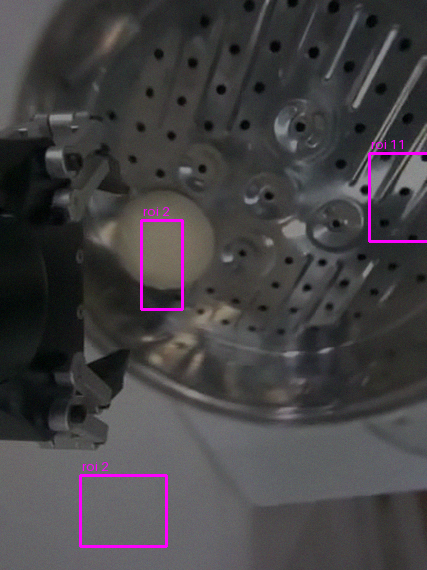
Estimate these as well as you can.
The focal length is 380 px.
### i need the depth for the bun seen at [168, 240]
27.6 centimetres

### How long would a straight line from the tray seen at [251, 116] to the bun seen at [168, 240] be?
10.2 centimetres

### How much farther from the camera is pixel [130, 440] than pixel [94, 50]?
31.3 centimetres

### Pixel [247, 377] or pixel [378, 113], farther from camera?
Pixel [247, 377]

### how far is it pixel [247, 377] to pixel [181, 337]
6.5 centimetres

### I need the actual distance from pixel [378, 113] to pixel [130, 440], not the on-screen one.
48.9 centimetres

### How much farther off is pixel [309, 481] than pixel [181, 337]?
32.1 centimetres

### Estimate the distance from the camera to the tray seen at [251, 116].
24.5 centimetres

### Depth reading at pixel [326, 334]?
31.7 centimetres

